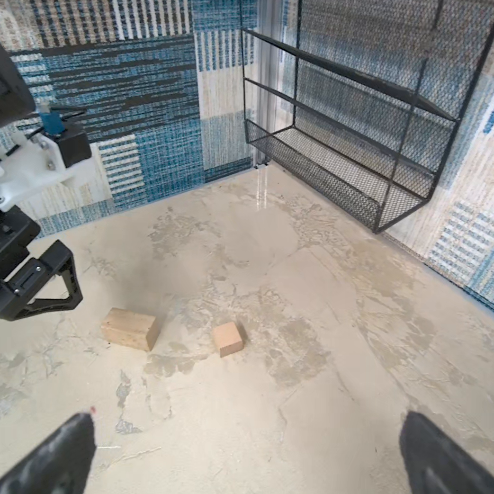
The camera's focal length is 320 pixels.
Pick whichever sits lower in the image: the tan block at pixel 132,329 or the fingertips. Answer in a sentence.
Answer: In the image, the fingertips appear lower than the tan block at pixel 132,329.
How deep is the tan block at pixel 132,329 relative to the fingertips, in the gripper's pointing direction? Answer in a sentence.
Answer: In the pointing direction, the distance still to close between the jaws and the tan block at pixel 132,329 is 23.9cm.
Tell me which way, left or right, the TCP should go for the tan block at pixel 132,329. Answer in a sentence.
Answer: Relative to the end effector, the tan block at pixel 132,329 falls on the left.
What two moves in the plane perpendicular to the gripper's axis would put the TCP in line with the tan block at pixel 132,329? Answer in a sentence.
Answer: The in-plane displacement from the gripper axis to the tan block at pixel 132,329 amounts to 13.4cm left and 15.9cm down.
